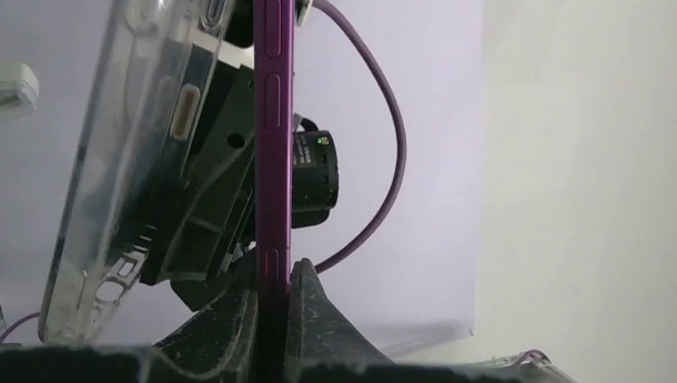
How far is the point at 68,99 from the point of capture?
27.09 inches

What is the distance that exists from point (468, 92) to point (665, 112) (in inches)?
19.04

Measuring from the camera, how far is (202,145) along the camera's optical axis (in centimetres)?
19.6

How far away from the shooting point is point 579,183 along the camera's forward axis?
104.4cm

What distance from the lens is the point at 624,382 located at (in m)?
1.217

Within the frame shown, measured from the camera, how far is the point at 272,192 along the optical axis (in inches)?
4.18

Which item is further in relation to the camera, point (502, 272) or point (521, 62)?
point (502, 272)

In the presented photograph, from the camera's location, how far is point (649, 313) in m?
1.181

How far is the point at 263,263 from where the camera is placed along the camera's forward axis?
0.111 m

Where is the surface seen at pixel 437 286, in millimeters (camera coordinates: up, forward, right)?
(-192, 973, 197)

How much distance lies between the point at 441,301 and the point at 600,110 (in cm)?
50.8

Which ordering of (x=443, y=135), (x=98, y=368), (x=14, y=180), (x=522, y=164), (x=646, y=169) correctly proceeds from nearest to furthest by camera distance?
(x=98, y=368)
(x=14, y=180)
(x=443, y=135)
(x=522, y=164)
(x=646, y=169)

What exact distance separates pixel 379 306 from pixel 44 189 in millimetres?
622

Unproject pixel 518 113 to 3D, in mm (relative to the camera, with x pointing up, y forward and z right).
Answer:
(150, 962, 348)

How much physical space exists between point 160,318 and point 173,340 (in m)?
0.762

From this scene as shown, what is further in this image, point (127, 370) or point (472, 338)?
point (472, 338)

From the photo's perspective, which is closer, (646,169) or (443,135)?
(443,135)

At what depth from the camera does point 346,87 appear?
806mm

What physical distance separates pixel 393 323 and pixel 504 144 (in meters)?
0.414

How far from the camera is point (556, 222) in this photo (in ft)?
3.438

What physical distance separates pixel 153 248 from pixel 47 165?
25.75 inches

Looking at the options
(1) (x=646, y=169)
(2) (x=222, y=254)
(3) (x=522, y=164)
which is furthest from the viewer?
(1) (x=646, y=169)

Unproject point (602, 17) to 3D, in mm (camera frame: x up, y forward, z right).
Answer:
(338, 977, 510)
